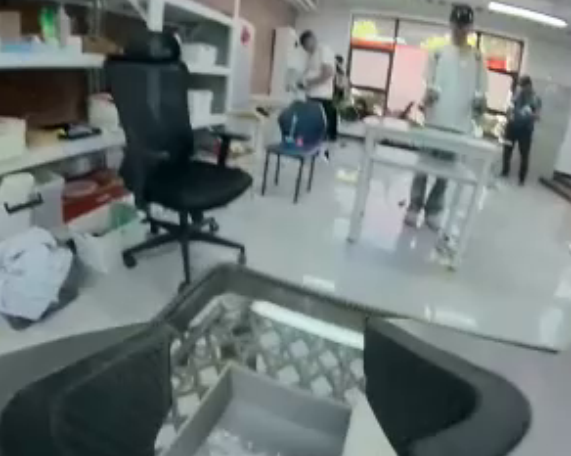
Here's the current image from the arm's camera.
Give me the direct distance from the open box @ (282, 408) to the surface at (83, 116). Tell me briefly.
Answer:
Just about 2.16 m.
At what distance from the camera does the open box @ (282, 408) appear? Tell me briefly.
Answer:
I'd say 0.26 m.
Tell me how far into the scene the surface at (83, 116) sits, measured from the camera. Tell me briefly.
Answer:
Around 1.66 m.
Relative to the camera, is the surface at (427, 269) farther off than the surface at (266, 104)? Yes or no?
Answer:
no
